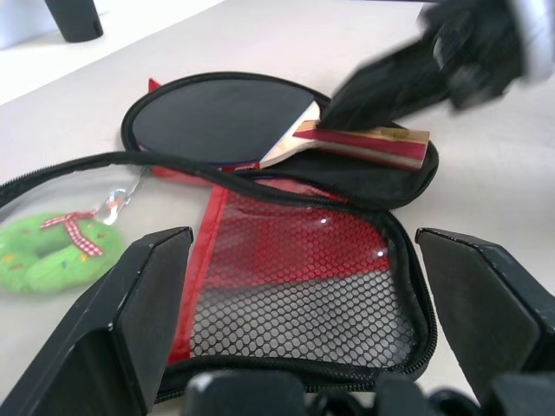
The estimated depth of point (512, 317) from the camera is 6.4 cm.
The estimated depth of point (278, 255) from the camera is 18.3 cm.
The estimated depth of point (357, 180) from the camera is 21.9 cm.
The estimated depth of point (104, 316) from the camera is 6.0 cm.
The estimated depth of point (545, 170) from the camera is 24.3 cm.
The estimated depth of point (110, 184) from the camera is 22.9 cm.
